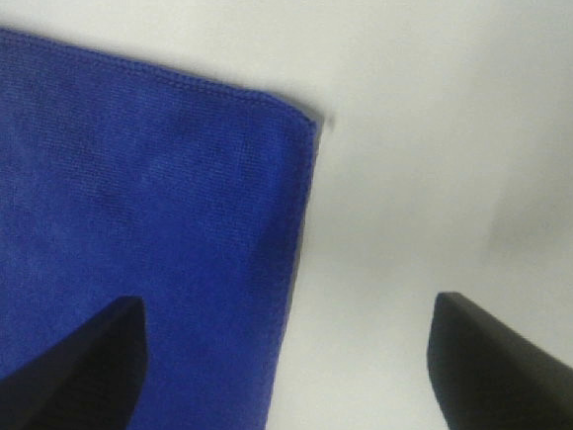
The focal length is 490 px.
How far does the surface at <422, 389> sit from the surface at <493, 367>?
Roughly 9.0 centimeters in a straight line.
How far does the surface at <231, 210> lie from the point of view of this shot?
It's 17.6 centimeters away.
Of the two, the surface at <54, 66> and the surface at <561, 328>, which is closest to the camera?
The surface at <561, 328> sits closer.
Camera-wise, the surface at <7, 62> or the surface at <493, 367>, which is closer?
It looks like the surface at <493, 367> is nearer.
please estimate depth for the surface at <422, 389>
I'd estimate 17.3 centimeters.
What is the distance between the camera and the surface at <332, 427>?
18.5 centimeters or so.
